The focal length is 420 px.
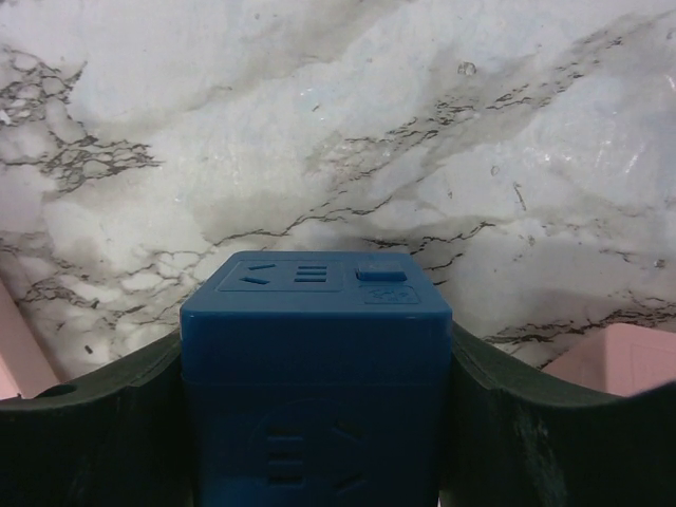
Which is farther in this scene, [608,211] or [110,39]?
[110,39]

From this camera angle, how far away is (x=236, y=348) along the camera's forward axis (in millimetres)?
86

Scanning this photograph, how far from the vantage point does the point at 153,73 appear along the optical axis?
0.608 feet

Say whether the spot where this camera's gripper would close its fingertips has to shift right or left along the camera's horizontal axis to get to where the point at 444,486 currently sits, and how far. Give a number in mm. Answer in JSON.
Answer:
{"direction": "right", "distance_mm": 31}

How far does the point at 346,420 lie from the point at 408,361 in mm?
19

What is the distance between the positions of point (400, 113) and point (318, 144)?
0.036m

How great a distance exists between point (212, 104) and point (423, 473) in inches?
6.46

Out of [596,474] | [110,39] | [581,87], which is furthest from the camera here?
[110,39]

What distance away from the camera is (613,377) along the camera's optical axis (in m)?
0.112

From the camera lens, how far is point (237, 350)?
0.086m

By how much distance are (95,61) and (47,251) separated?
4.04 inches

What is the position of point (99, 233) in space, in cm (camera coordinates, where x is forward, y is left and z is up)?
(21.0, 12.3, 1.1)

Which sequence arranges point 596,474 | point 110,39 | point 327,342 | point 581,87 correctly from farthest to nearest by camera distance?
point 110,39 → point 581,87 → point 327,342 → point 596,474

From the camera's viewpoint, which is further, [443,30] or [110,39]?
[110,39]

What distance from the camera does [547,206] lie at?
0.158 meters

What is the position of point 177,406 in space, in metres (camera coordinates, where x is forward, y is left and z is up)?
(0.090, 0.035, -0.033)

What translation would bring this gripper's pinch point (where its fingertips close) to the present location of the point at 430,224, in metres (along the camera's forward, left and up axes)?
(0.021, -0.043, 0.032)

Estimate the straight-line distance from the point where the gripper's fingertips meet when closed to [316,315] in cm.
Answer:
6.5

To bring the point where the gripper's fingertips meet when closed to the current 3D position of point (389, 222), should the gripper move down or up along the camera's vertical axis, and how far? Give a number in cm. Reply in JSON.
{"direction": "up", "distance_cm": 3.4}

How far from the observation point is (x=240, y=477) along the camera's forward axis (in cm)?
9.2

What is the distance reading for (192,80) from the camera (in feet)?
0.596

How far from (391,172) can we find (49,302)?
0.657ft

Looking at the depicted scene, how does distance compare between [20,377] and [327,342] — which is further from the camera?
[20,377]

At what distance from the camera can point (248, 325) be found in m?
0.084

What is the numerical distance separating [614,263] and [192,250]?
7.11 inches

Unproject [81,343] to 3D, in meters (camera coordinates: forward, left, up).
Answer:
(0.228, 0.144, -0.049)

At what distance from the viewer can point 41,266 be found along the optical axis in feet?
0.732
